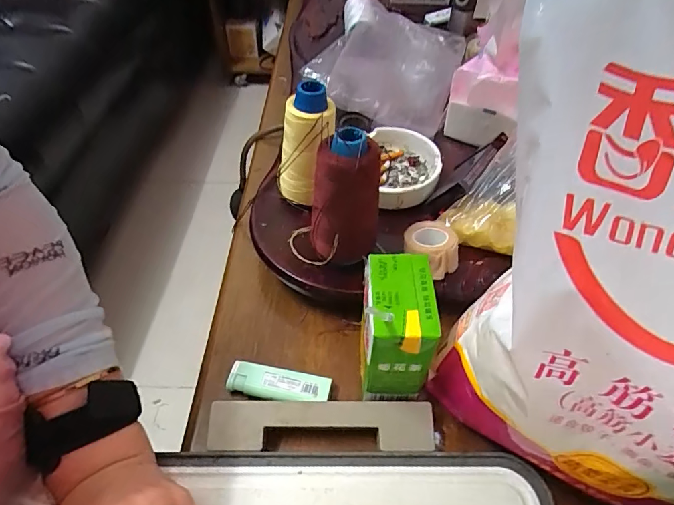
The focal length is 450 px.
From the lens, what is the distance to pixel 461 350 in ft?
0.964

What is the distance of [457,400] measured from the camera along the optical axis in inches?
13.17

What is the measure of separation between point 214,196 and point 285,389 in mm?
1084

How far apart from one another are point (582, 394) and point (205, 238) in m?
1.285

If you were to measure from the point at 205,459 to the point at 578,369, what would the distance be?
238 millimetres

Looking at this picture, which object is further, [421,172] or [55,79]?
[55,79]

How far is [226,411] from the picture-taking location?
1.038 ft

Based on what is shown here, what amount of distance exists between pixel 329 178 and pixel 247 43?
4.443 feet

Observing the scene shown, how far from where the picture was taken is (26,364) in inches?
10.11

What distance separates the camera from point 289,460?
0.993 ft

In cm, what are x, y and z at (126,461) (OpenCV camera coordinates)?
(-12.5, 12.3, 26.5)

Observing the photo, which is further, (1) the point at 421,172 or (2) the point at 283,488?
(1) the point at 421,172

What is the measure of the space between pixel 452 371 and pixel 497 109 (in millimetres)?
274

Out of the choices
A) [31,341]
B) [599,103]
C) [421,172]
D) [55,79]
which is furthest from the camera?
[55,79]

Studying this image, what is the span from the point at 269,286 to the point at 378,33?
355 mm

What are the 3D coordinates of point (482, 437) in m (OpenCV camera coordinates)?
(0.105, 0.133, 0.322)

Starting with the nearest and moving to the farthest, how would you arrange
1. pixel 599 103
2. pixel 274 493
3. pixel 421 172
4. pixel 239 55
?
1. pixel 599 103
2. pixel 274 493
3. pixel 421 172
4. pixel 239 55

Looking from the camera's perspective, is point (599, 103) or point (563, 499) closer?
point (599, 103)

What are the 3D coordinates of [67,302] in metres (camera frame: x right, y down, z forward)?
(-0.167, 0.031, 0.277)

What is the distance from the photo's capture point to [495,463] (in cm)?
30.3

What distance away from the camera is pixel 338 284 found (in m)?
0.367

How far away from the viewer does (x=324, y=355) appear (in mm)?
372

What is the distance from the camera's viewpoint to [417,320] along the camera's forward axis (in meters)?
0.271
